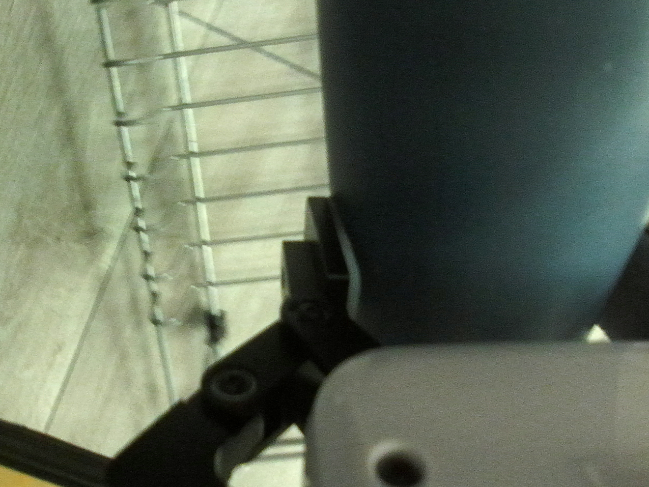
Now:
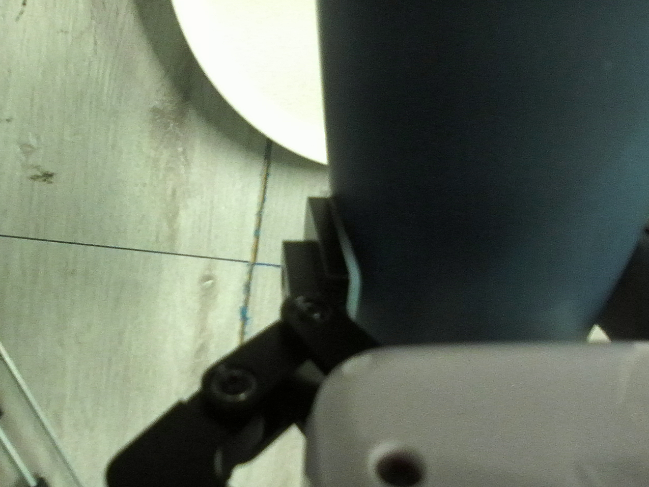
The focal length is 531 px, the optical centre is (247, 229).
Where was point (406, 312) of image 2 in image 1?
on the gripper
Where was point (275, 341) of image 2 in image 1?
on the gripper
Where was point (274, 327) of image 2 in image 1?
on the gripper
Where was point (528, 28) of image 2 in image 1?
on the gripper
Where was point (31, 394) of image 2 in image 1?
hidden
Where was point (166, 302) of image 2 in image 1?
hidden
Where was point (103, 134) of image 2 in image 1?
hidden
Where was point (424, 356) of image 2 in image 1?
on the gripper
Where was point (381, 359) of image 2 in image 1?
on the gripper
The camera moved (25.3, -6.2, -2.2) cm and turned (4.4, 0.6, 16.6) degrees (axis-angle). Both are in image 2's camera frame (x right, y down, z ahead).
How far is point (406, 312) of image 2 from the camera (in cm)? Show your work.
In image 1: it moves with the camera, so can't triangulate
Depth ≈ 12.6 cm
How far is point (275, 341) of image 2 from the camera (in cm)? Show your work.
In image 1: it moves with the camera, so can't triangulate
Depth ≈ 10.8 cm
